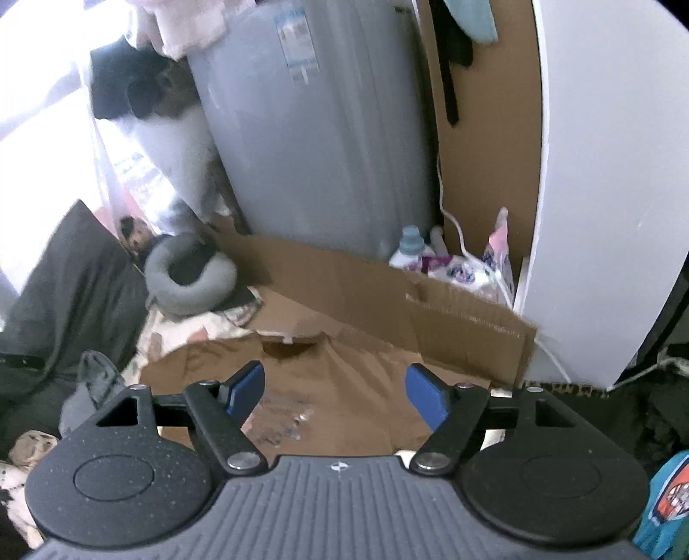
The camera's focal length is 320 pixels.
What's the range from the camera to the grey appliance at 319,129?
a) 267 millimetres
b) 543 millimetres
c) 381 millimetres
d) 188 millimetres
b
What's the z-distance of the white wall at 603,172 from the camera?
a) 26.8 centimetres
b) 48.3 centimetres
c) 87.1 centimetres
a
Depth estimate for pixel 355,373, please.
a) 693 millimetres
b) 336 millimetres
a
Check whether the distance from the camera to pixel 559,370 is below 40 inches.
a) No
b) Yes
b
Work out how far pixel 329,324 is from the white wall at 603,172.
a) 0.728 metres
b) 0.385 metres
a
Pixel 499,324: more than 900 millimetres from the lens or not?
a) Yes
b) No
b
